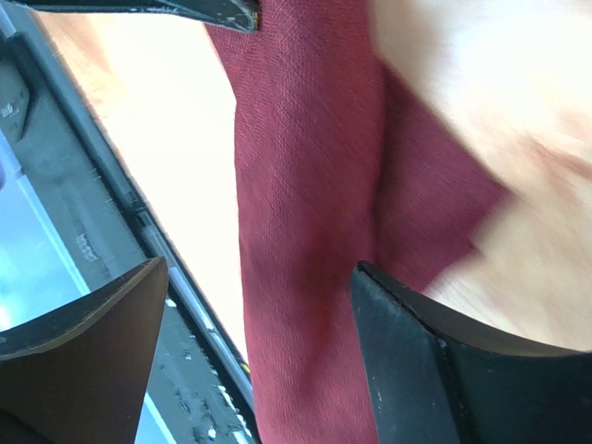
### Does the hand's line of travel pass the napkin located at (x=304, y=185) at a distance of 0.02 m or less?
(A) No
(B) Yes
A

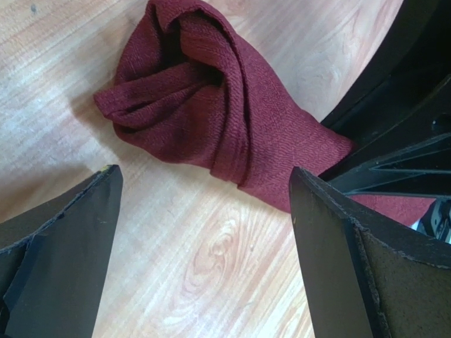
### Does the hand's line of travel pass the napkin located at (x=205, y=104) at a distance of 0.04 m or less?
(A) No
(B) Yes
B

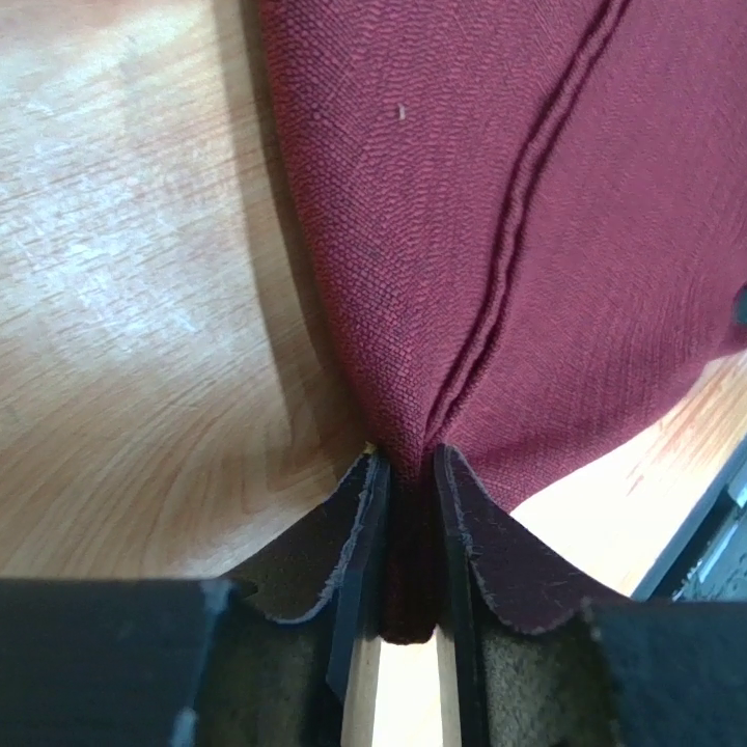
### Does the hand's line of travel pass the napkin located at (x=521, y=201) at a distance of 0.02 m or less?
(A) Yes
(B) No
B

